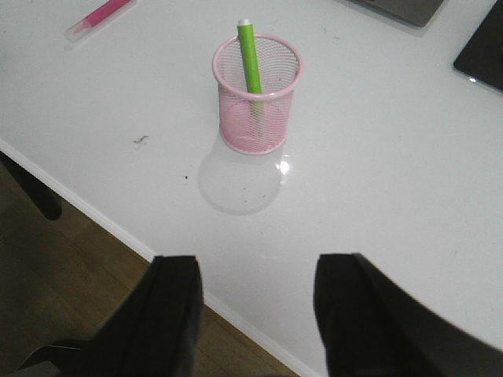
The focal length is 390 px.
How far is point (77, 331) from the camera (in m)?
1.052
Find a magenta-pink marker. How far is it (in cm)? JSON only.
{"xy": [84, 27], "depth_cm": 53.7}
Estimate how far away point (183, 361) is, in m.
0.083
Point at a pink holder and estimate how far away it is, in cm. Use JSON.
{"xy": [254, 119], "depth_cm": 38.9}
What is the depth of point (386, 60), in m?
0.532
